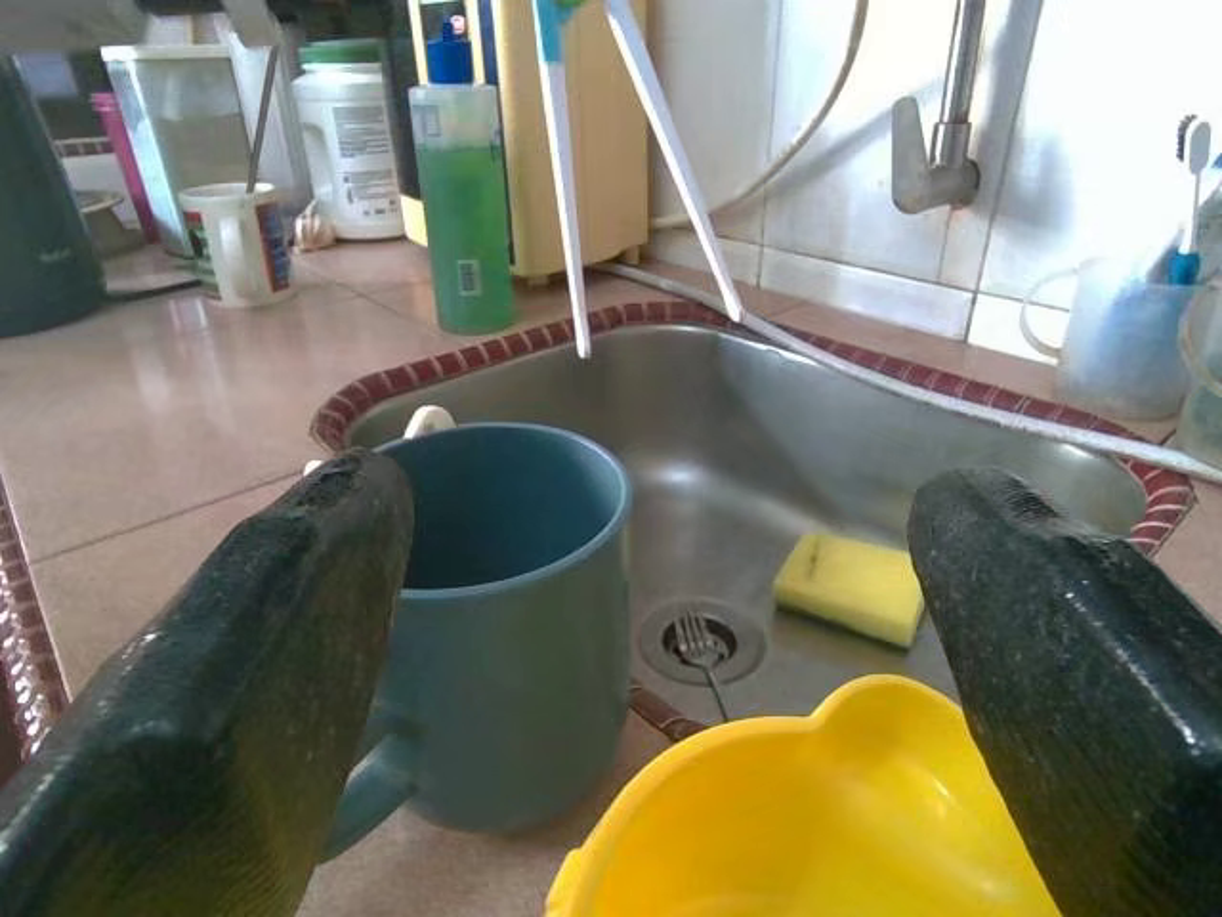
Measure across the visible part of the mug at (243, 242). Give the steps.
Actual size ≈ 7.3 cm
Opposite edges: (193, 252), (283, 235)
Size in the image = √((283 - 193)² + (252 - 235)²) = 92 px
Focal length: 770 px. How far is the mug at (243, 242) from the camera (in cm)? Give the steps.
Distance = focal length · actual size / size in the image = 770 · 7.3 / 92 = 61.1 cm
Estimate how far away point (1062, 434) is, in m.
0.42
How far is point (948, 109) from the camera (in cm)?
48.4
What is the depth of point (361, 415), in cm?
49.3
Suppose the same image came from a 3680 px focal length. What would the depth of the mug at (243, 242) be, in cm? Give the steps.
Distance = focal length · actual size / size in the image = 3680 · 7.3 / 92 = 292.0 cm
